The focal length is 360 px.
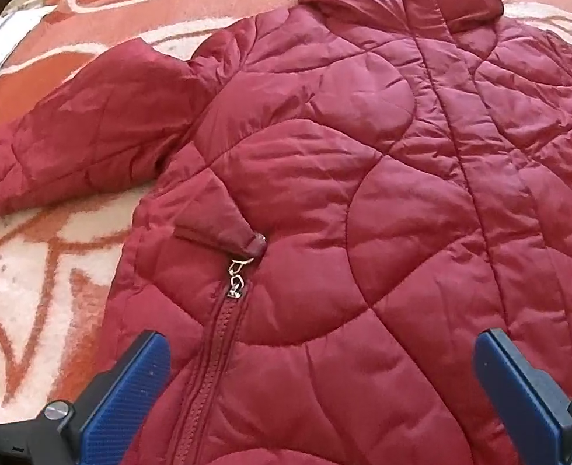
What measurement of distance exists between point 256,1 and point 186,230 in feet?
1.252

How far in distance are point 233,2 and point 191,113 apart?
0.896ft

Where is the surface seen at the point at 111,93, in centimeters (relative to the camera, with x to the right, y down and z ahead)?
(-16.1, -12.3, 28.0)

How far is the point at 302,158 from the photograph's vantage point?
9.20 inches

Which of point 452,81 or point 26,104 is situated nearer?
point 452,81

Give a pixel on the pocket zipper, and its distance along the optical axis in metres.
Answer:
(233, 290), 0.200 metres

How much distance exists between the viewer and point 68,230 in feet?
0.922

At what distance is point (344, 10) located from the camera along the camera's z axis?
32.0cm

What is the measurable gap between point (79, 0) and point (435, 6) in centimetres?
69.5

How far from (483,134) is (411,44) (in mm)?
127

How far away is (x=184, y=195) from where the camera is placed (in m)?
0.238

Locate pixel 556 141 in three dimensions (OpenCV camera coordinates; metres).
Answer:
(0.222, -0.076, 0.227)

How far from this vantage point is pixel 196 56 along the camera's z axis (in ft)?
0.991

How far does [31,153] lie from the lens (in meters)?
0.299

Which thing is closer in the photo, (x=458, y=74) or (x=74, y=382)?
(x=74, y=382)

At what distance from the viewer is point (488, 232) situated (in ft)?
0.642

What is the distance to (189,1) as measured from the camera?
0.451 metres

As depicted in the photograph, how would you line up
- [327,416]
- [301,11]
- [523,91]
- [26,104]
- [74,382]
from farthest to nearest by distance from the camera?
[26,104]
[301,11]
[523,91]
[74,382]
[327,416]

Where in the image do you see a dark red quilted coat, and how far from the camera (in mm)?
(385, 219), 208 mm
